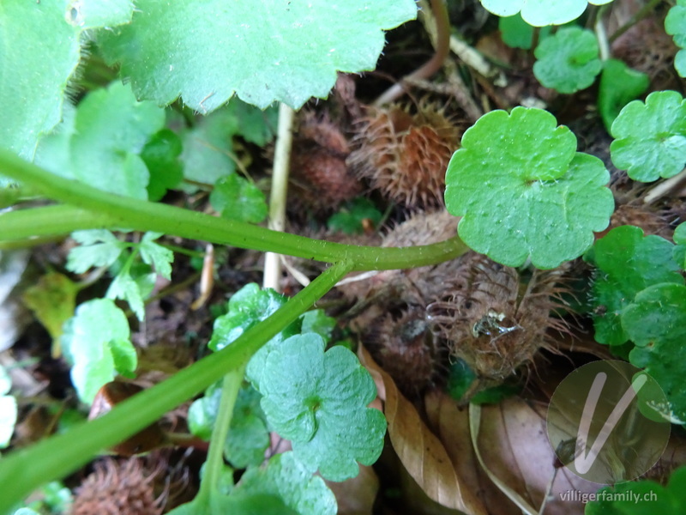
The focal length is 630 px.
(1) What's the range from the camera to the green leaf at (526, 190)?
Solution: ~8.6 cm
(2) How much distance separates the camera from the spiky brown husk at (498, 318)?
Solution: ~9.4 cm
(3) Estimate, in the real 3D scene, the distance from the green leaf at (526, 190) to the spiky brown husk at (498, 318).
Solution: ~2.0 cm
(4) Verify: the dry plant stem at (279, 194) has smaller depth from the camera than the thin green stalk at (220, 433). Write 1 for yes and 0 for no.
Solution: 0
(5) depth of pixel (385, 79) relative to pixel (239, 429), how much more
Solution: ~2.6 cm
